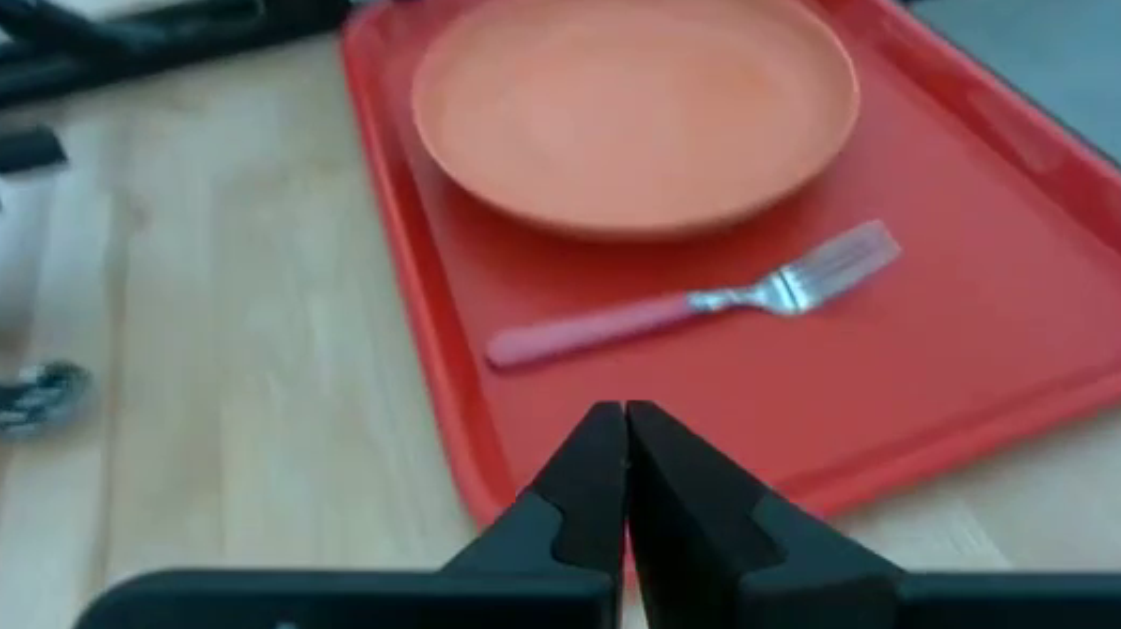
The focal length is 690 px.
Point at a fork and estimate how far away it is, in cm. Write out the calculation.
Location: (822, 274)
Endpoints: (500, 368), (900, 248)
Size in the image = √((900 - 500)² + (368 - 248)²) = 418 px
True size ≈ 20.6 cm
Depth = focal length · true size / size in the image = 690 · 20.6 / 418 = 34.0 cm
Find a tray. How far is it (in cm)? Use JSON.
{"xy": [1047, 307], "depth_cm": 31.7}
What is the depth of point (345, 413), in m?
0.309
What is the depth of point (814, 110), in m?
0.382
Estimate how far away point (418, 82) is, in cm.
39.3
